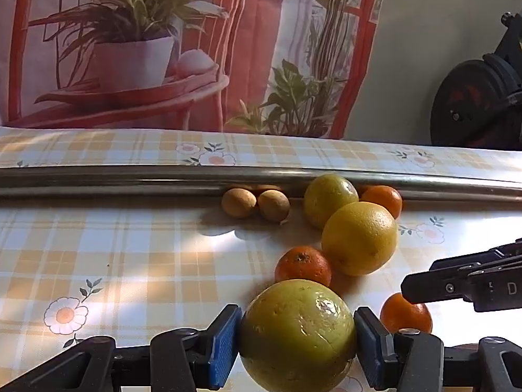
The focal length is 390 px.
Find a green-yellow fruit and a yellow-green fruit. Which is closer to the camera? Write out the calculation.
Green-yellow fruit: pixel (330, 191), depth: about 32.0 cm
Yellow-green fruit: pixel (298, 328), depth: about 12.3 cm
Compare the depths: 12.3 < 32.0
Answer: yellow-green fruit
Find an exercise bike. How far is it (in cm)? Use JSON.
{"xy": [487, 104], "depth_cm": 118.2}
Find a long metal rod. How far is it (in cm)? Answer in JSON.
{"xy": [83, 180], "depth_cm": 29.7}
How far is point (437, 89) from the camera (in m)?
1.517
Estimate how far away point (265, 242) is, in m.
0.314
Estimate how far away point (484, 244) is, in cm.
37.2
